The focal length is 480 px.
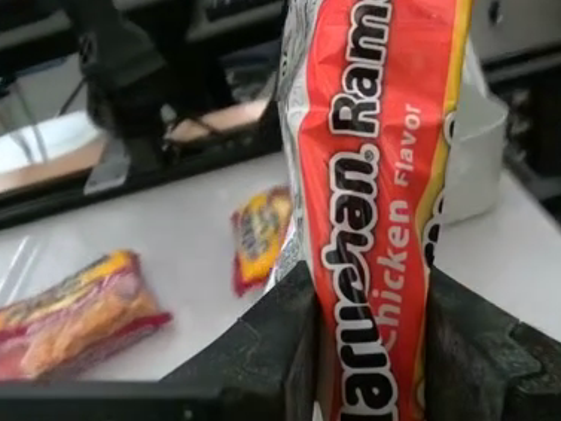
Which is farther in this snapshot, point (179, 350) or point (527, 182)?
point (527, 182)

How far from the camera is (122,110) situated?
1.789 feet

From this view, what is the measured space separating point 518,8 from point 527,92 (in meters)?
3.017

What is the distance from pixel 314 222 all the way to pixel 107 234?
492 mm

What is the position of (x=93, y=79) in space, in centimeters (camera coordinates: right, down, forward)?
(-19.8, -13.9, 52.7)

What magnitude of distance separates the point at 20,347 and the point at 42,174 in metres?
0.363

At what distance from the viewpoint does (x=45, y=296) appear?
425 mm

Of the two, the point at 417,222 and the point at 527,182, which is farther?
the point at 527,182

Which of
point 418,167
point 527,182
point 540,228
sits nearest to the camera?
point 418,167

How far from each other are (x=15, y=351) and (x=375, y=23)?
15.11 inches

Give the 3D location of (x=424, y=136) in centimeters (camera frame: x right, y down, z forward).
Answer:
(2.5, -1.3, 8.3)

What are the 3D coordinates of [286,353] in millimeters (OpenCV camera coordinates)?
(1, 20, 67)

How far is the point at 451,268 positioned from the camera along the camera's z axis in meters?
0.362

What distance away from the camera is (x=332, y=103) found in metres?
0.085

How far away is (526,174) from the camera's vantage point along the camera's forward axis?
1.391ft

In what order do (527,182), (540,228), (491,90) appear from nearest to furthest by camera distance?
(540,228)
(527,182)
(491,90)

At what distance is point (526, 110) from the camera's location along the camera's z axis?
1.892ft

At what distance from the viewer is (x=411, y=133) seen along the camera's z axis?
0.083 metres

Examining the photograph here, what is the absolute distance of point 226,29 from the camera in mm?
870

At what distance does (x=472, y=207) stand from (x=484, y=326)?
0.343 metres

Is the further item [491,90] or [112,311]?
[491,90]

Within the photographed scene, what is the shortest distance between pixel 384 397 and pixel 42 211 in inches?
23.58

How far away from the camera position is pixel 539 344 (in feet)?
0.212
